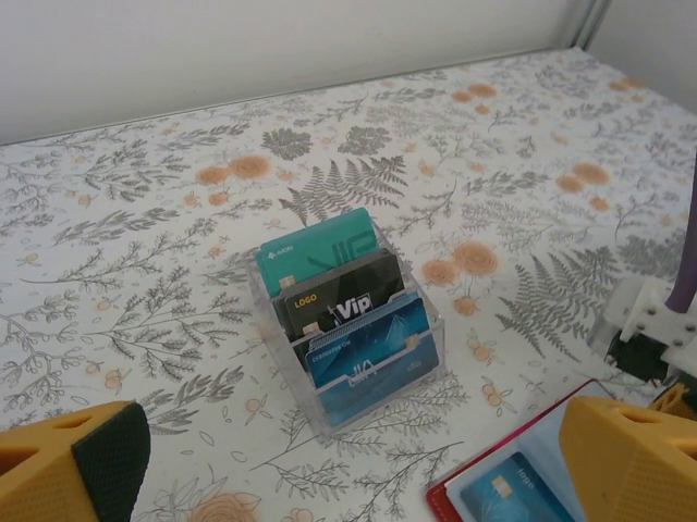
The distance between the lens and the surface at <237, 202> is 42.3 centimetres.
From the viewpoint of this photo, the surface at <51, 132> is 52.6 centimetres away.
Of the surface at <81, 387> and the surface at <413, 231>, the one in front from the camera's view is the surface at <81, 387>.
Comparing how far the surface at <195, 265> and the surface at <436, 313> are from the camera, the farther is the surface at <195, 265>.
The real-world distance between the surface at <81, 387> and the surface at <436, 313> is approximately 25.1 centimetres.
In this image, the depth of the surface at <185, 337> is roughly 32.3 centimetres.
